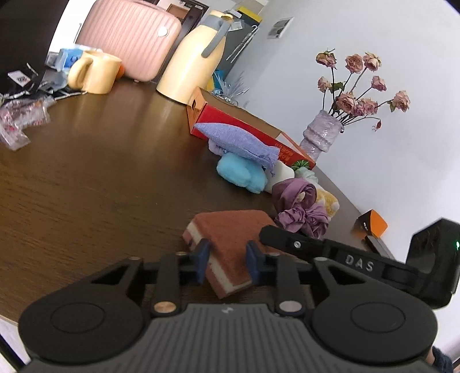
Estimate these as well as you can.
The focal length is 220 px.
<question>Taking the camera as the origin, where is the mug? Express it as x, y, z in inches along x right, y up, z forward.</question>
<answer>(-10.3, 9.0, 12.1)</answer>
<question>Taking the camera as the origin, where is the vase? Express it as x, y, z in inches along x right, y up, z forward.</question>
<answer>(15.1, 9.7, 31.6)</answer>
